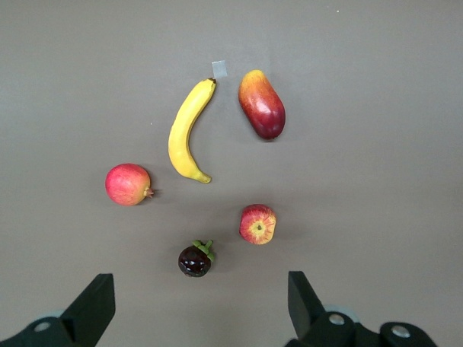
what's the forward distance to the banana from the fingertips along the approach axis
Reply in plain English.
Answer: 0.367 m from the fingertips.
How far to the side of the end effector does the oblong red-yellow fruit lie? Reply in plain English.
Answer: About 0.077 m to the right, I think.
How long is a straight line from the fingertips to the apple? Reply in plain English.
Answer: The apple is 0.354 m away.
Still short of the dark mangosteen after the jaws advance 0.2 m straight ahead? Answer yes or no.
Answer: yes
My hand camera: how far up or down to the oblong red-yellow fruit from my aim? Reply in plain English.
Answer: Around 0.136 m up, I think.
Work out how far left or right the pomegranate is from the claw. Reply in plain English.
Answer: Should be 0.152 m to the left.
What forward advance puts the fingertips level with the pomegranate? Reply in plain English.
Answer: Looks like 0.348 m.
